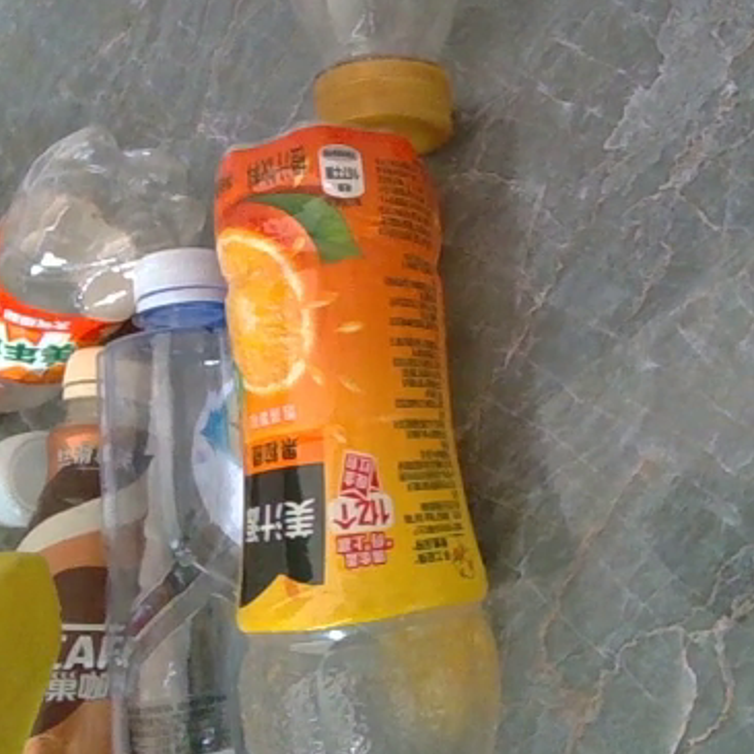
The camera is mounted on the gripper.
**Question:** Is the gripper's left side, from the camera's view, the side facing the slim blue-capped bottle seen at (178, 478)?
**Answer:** yes

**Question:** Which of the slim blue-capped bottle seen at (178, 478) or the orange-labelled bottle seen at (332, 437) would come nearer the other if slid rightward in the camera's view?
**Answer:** the slim blue-capped bottle

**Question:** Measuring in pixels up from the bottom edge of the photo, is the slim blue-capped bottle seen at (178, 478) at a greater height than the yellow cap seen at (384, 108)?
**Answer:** no

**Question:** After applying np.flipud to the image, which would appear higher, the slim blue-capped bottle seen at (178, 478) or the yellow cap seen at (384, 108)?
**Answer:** the slim blue-capped bottle

